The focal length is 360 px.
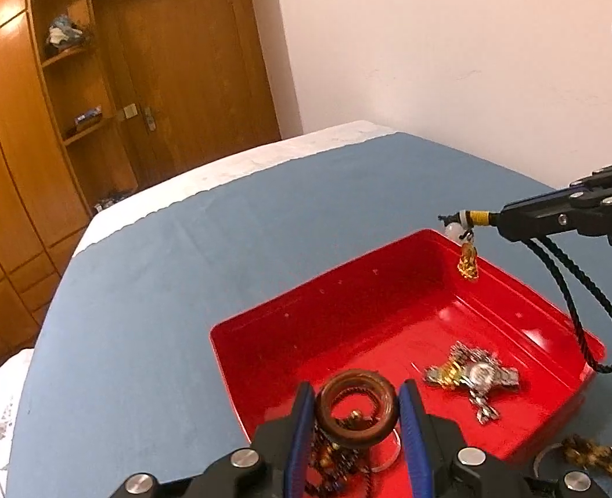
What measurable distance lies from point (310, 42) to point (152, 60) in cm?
122.8

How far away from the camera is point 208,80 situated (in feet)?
7.34

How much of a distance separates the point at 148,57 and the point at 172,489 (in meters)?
2.59

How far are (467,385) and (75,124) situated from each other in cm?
220.9

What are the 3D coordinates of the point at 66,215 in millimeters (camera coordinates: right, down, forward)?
(-1379, -238, 1707)

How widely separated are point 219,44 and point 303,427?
2.60 metres

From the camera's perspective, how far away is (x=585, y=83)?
0.44 meters

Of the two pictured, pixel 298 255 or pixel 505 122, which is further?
pixel 505 122

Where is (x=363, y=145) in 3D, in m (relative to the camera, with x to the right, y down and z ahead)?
(0.147, -0.279, 0.921)

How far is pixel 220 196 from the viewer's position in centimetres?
79.9

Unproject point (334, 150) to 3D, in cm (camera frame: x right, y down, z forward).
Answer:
(6.9, -26.2, 92.5)

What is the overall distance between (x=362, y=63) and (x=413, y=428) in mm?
1296

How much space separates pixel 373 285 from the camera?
1.181 ft

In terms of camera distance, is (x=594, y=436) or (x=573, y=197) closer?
(x=573, y=197)

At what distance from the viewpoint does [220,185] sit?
87.1cm

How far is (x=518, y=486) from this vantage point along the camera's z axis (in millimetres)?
53

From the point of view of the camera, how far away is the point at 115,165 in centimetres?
198.5

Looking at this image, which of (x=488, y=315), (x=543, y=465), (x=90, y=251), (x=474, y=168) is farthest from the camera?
(x=90, y=251)

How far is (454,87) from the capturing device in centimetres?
78.3

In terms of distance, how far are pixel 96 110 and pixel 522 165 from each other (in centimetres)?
203.3

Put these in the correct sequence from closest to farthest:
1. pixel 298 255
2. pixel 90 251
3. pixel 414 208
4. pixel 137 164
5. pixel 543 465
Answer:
pixel 543 465
pixel 298 255
pixel 414 208
pixel 90 251
pixel 137 164

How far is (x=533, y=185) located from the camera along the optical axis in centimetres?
56.5
